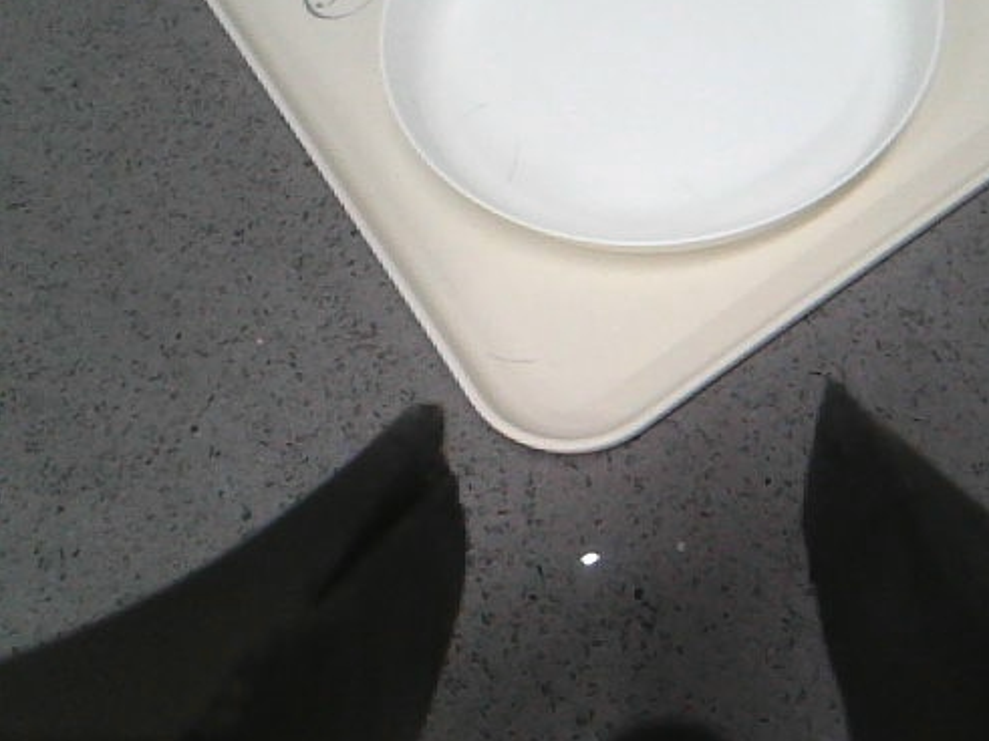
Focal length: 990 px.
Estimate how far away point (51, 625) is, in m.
0.265
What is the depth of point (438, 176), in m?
0.322
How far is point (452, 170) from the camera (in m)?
0.309
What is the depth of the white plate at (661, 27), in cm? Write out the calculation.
Real size ~ 18.1 cm
Edges: (383, 31), (939, 31)
Size in pixels = 939 - 383 = 556 px
Depth = focal length * real size / size in pixels = 990 * 18.1 / 556 = 32.2 cm
